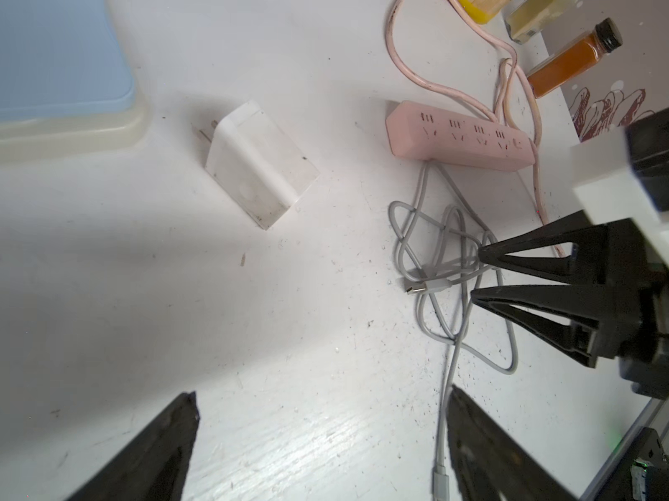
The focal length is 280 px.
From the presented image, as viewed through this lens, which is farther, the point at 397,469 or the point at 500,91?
the point at 500,91

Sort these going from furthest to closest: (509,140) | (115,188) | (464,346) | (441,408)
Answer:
(509,140) > (464,346) > (441,408) > (115,188)

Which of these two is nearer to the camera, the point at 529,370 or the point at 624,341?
the point at 624,341

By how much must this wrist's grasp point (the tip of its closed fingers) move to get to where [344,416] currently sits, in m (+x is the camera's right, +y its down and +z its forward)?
(0.013, 0.059, 0.103)

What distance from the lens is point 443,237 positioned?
29.1 centimetres

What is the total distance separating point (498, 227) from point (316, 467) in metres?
0.311

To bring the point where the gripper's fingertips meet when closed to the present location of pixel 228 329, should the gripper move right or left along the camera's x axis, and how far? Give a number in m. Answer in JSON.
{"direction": "left", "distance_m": 0.059}

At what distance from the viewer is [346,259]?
0.749 ft

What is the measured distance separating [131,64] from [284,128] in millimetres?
106

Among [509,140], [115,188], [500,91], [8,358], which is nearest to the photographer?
[8,358]

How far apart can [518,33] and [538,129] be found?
170 mm

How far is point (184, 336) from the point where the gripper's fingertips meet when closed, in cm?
10.1

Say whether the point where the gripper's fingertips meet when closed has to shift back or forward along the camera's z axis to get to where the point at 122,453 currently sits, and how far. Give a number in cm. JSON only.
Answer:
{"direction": "back", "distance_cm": 2.8}

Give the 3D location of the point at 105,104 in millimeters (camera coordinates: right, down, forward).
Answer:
(-116, -69, 133)

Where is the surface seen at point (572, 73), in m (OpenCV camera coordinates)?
(0.365, -0.257, 0.455)

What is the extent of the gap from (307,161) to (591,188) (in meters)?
0.137

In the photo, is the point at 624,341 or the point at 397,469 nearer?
the point at 624,341

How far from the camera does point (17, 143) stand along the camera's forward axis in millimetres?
126

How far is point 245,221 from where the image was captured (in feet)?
0.624

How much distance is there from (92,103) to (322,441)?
225 mm

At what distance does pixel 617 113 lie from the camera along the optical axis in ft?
1.902

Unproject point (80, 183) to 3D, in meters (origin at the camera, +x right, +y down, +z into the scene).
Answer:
(-0.140, -0.035, 0.145)

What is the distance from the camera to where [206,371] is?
0.160 metres

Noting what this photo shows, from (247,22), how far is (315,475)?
321mm

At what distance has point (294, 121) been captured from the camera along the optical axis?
0.230m

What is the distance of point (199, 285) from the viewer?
0.548 feet

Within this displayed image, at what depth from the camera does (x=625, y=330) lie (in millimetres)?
163
